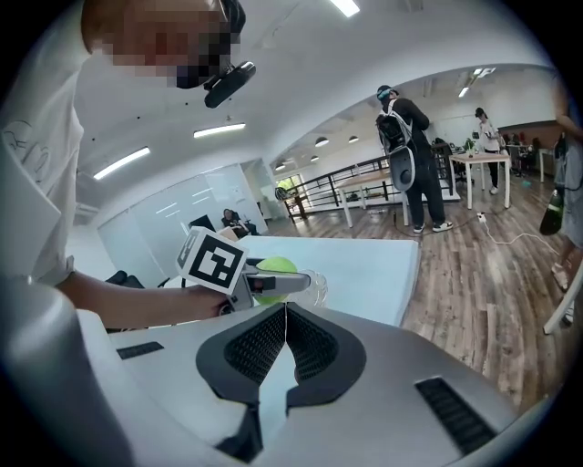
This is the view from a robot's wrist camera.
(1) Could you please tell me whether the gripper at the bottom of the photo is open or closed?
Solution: Slightly open, with its tips nearly touching.
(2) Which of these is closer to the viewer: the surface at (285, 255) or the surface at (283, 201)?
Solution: the surface at (285, 255)
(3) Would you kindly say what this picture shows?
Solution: A gripper's camera looks across a pale table in a large room, where a person holds another gripping device with a black-and-white marker cube next to a bright green round object.
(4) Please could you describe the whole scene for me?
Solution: The photo shows a bright, open indoor space with a wood-look floor, white walls and strip lights on the ceiling. In the foreground, dark gripper fingers point towards a pale table, where someone with a blurred face holds a device with a marker cube by a bright green round object. Several other people are further back, including one in dark clothes with a backpack, near white tables and a dark railing.
